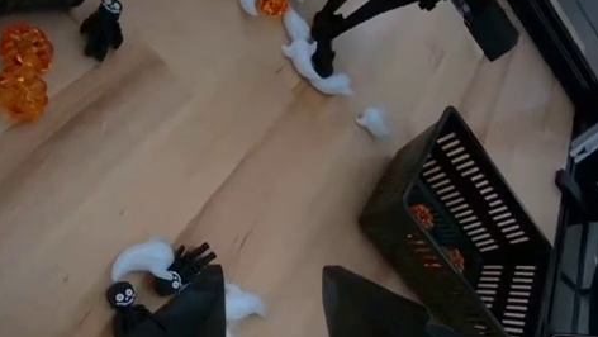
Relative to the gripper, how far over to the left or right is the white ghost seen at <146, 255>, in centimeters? 5.7 left
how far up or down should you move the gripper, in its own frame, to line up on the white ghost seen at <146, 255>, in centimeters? 3.2 down
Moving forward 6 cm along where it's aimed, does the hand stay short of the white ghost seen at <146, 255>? yes
